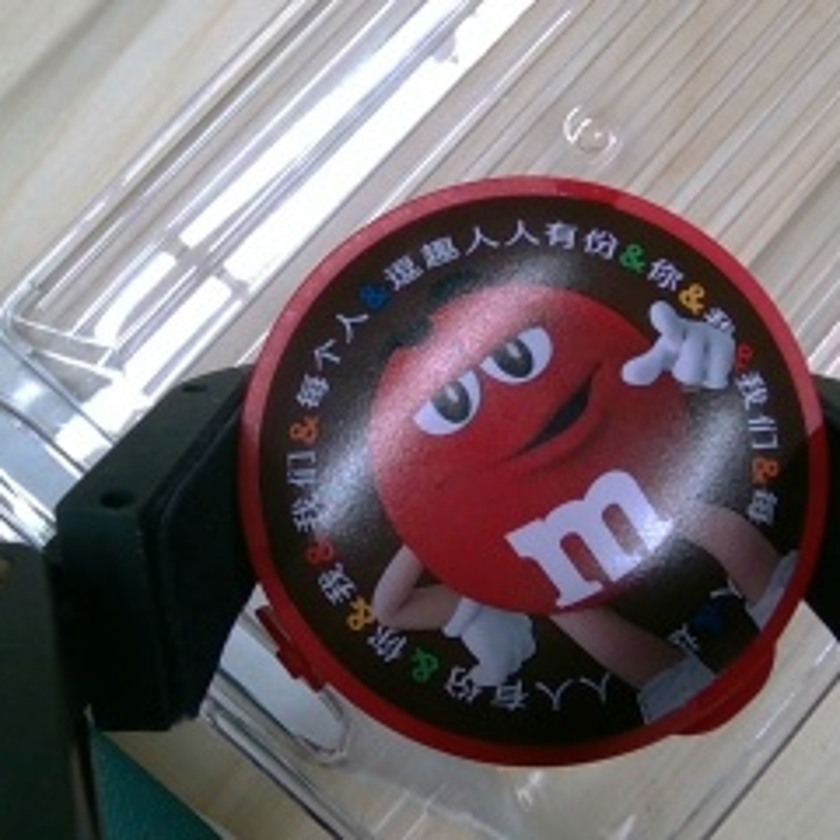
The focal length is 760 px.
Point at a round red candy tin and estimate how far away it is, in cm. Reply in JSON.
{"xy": [533, 435], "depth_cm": 8.2}
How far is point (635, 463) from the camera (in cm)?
8.3
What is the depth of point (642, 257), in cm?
8.4
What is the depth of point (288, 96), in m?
0.182
